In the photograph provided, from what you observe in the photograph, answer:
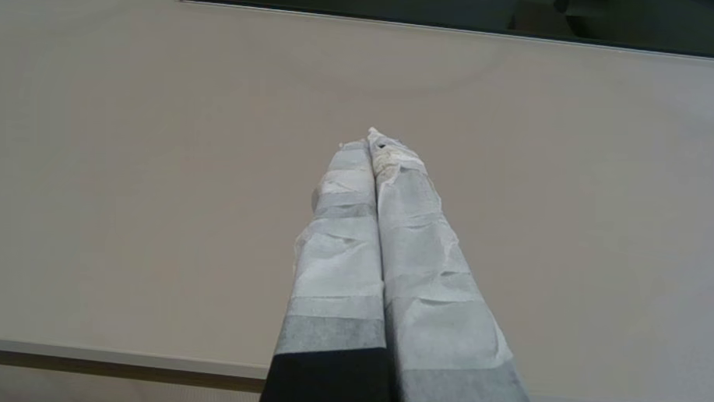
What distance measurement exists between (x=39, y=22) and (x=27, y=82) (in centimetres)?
6.3

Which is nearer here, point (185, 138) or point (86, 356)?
point (86, 356)

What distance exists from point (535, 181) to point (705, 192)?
10.0cm

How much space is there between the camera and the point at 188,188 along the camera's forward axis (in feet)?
0.887

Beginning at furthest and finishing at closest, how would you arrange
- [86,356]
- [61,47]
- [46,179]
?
[61,47], [46,179], [86,356]

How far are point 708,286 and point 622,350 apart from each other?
0.214ft

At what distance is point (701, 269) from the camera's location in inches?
10.61

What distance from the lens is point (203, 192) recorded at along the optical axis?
0.270 meters

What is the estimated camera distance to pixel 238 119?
0.987ft

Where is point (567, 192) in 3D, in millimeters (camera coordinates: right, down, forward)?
(119, -5, 290)

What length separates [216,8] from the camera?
360mm

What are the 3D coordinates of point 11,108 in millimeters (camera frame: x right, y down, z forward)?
(-212, -56, 292)

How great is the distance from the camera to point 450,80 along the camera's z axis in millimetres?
335

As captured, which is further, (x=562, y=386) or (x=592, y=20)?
(x=592, y=20)

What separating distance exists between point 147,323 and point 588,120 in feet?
0.930

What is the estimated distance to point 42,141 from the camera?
280 mm

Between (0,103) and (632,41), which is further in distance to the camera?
(632,41)

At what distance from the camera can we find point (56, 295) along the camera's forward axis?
23.0cm

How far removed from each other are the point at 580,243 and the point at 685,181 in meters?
0.088

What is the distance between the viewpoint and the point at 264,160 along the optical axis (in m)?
0.285

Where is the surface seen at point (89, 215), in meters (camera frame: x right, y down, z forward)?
(-0.141, 0.008, 0.256)

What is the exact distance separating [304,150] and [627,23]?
0.907 ft

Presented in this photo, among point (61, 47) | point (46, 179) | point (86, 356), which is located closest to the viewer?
point (86, 356)
